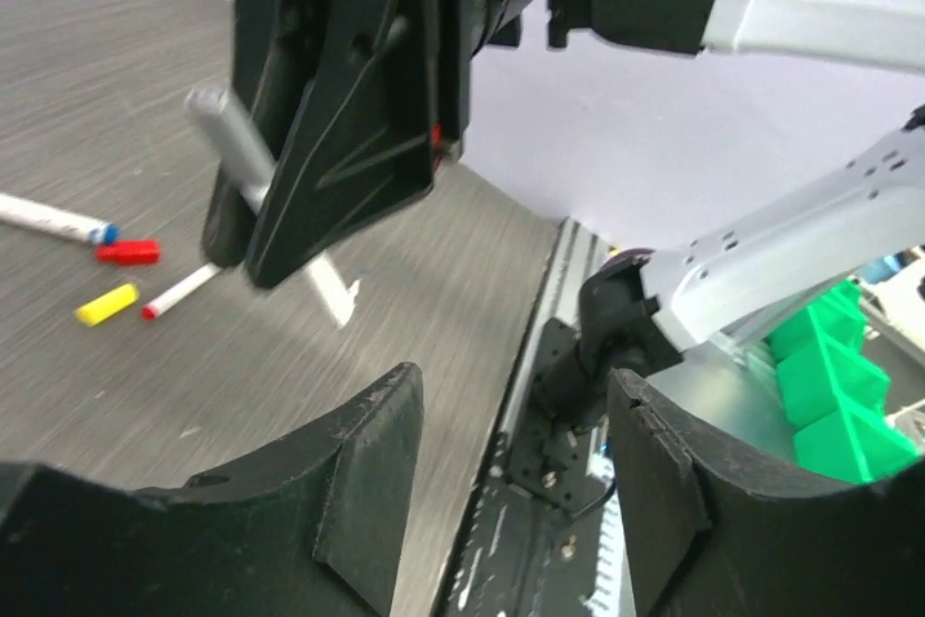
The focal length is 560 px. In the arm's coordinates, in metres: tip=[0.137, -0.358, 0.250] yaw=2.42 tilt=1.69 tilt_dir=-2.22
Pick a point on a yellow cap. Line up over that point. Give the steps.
Yellow cap: pixel (106, 305)
Spot straight below the gripper: below the picture
Offset right in the picture ~ -0.162 m
Offset up in the picture ~ 0.149 m
Picture right, in the arm's axes = (cos(yaw), sin(yaw)) = (cos(2.42), sin(2.42)) = (-0.751, 0.661)
Picture up, in the arm's axes = (-sin(yaw), cos(yaw)) = (-0.661, -0.751)
Move = offset right * picture right + offset up * picture up = -0.162 * (-0.751, 0.661) + 0.149 * (-0.661, -0.751) = (0.023, -0.219) m
Goal = tip + move = (0.137, -0.358) + (0.023, -0.219) = (0.160, -0.577) m
Length of the move = sqrt(0.023**2 + (-0.219)**2) = 0.220 m
Lined up before the move (within 0.02 m)? 0.220 >= 0.02, so no
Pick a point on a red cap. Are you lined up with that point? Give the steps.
Red cap: pixel (129, 252)
Spot straight below the gripper: below the picture
Offset right in the picture ~ -0.171 m
Offset up in the picture ~ 0.191 m
Picture right, in the arm's axes = (cos(yaw), sin(yaw)) = (cos(2.42), sin(2.42)) = (-0.751, 0.661)
Picture up, in the arm's axes = (-sin(yaw), cos(yaw)) = (-0.661, -0.751)
Move = offset right * picture right + offset up * picture up = -0.171 * (-0.751, 0.661) + 0.191 * (-0.661, -0.751) = (0.002, -0.256) m
Goal = tip + move = (0.137, -0.358) + (0.002, -0.256) = (0.139, -0.614) m
Length of the move = sqrt(0.002**2 + (-0.256)**2) = 0.256 m
Lined up (within 0.02 m)? 0.256 >= 0.02, so no
